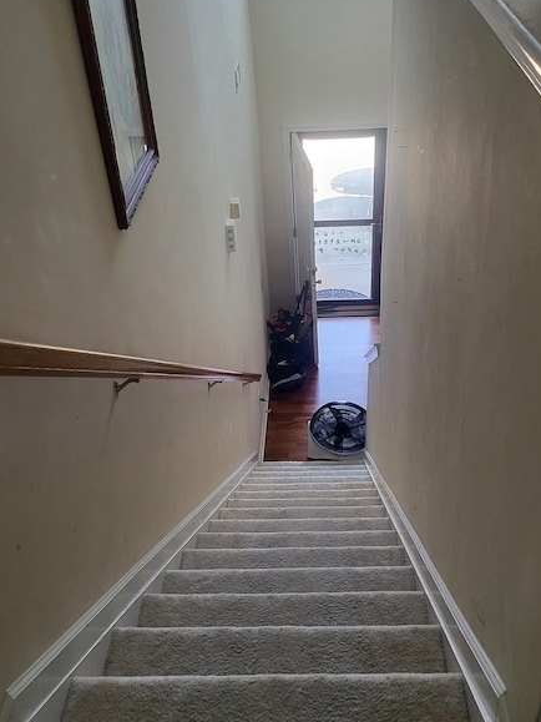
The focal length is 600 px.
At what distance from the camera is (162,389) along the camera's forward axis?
2216 millimetres

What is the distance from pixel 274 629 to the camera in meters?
1.49

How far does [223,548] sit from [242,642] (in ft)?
3.12

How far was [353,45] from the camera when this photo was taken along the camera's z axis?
18.2 feet

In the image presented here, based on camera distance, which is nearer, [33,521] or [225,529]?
[33,521]

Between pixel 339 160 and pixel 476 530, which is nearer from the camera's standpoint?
pixel 476 530

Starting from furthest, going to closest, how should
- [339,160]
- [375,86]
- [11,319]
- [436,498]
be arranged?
1. [339,160]
2. [375,86]
3. [436,498]
4. [11,319]

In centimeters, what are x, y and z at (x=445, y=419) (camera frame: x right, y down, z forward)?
(49, 16, 167)

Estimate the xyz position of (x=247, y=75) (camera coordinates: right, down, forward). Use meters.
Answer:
(-0.19, -2.43, 5.20)

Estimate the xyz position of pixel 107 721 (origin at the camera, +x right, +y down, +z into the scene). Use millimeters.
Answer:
(-332, 736, 1213)

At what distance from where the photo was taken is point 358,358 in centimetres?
676

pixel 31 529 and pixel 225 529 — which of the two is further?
pixel 225 529

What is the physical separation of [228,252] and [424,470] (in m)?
2.29

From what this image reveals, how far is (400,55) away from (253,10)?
354cm

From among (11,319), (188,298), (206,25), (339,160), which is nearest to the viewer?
(11,319)

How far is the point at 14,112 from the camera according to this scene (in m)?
1.13

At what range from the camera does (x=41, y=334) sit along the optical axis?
1.23m

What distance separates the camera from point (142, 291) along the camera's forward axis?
1959mm

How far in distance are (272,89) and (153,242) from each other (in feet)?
14.2

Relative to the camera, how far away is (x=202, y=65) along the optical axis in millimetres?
3146

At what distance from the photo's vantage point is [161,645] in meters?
1.49

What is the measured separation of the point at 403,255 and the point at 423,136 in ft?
2.01

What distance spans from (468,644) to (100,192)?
139 centimetres
